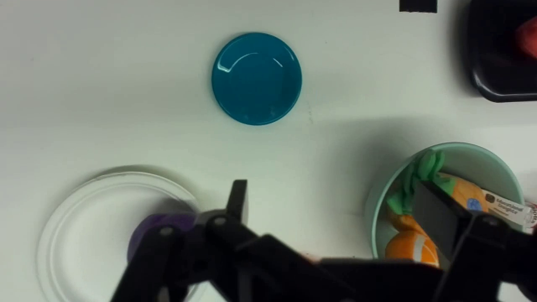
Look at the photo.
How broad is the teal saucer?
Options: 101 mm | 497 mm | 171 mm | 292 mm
101 mm
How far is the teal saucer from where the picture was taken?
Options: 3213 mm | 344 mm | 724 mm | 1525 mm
344 mm
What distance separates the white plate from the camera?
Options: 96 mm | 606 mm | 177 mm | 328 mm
328 mm
